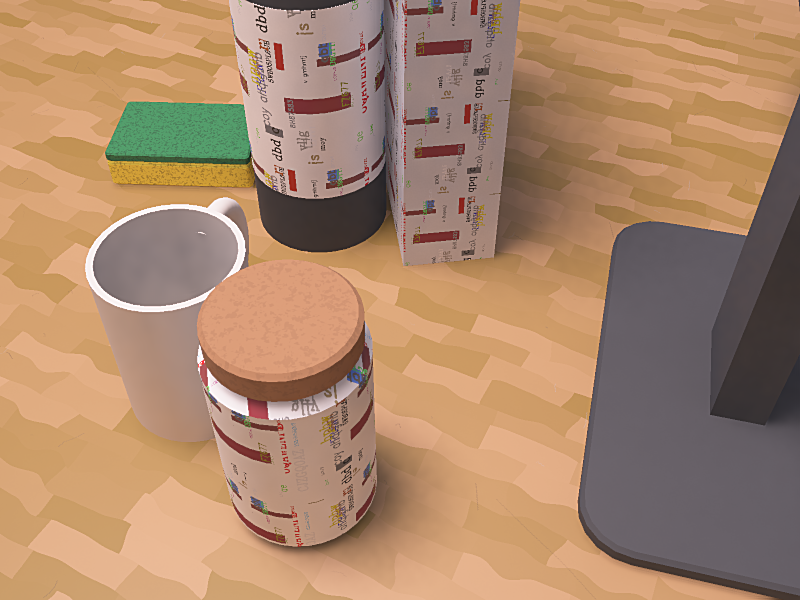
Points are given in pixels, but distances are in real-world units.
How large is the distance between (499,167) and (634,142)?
0.541 ft

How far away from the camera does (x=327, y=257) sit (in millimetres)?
515

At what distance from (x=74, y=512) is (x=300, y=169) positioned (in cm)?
20.2

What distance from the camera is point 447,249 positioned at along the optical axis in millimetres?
504

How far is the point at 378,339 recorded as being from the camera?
471 mm

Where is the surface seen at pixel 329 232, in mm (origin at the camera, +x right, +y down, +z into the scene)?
(-40, -38, 507)

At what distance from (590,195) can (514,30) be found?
0.167 metres

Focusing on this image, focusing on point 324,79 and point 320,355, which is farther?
point 324,79

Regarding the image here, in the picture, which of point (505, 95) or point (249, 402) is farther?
point (505, 95)

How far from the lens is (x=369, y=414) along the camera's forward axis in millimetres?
353

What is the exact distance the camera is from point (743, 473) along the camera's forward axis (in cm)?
40.2

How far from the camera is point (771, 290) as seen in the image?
36.4 centimetres

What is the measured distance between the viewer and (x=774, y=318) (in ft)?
1.226

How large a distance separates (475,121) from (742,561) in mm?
234

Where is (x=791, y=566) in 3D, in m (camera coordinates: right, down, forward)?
(0.161, 0.110, 0.371)

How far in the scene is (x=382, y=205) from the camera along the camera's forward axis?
0.526 m

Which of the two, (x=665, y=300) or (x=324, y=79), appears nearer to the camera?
(x=324, y=79)
